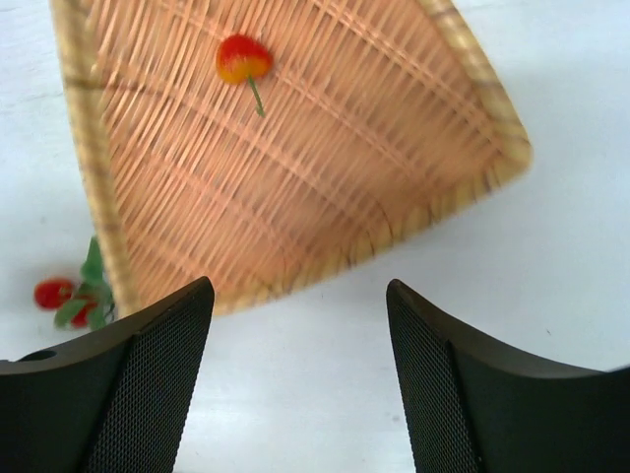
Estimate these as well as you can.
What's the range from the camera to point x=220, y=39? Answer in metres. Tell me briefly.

Roughly 0.190 meters.

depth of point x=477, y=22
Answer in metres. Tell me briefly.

Depth: 0.176 meters.

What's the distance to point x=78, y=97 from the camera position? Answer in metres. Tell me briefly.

Somewhere near 0.190 meters.

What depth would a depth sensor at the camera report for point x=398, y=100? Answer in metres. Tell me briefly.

About 0.184 meters from the camera.

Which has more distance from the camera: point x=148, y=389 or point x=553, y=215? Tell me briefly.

point x=553, y=215

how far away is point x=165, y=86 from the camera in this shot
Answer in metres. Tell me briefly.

Somewhere near 0.201 meters.

